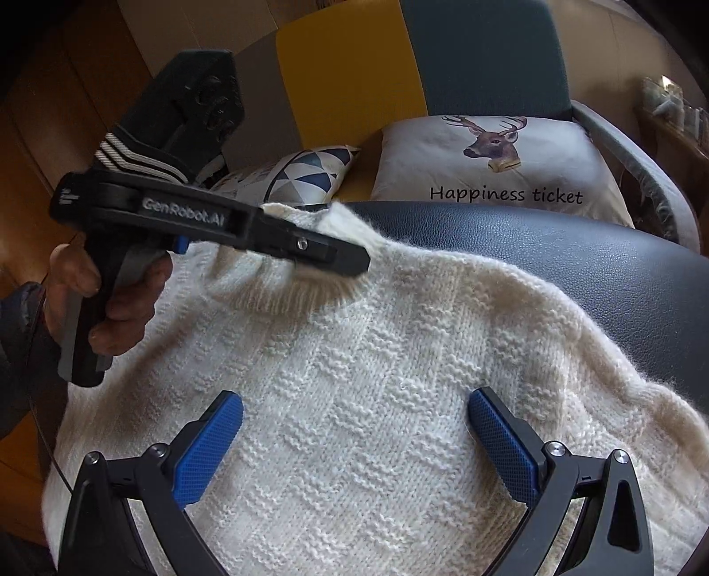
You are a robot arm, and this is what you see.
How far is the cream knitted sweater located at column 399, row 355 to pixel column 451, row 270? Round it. 0.06 m
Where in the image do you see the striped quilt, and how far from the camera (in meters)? I don't see the striped quilt anywhere in the frame.
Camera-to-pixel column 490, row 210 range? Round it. 0.20 m
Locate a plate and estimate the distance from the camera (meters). I don't see any plate in this image.
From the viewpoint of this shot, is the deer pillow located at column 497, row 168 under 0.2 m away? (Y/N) N
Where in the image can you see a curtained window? I can't tell, because I don't see any curtained window.
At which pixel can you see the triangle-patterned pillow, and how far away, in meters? column 305, row 177, 0.57 m
